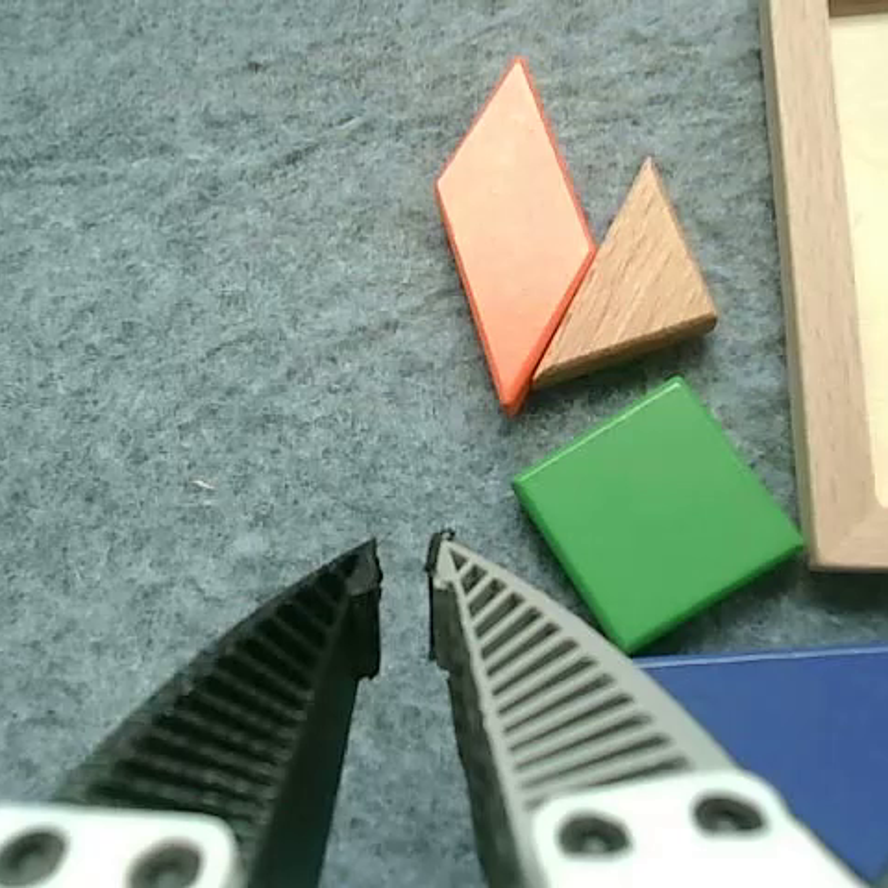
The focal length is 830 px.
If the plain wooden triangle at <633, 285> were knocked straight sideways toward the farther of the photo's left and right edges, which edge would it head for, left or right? left
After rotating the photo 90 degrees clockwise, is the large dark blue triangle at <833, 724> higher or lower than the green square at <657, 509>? lower
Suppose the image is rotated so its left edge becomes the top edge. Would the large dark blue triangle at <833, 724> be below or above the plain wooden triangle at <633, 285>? below
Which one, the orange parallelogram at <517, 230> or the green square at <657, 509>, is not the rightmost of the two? the orange parallelogram
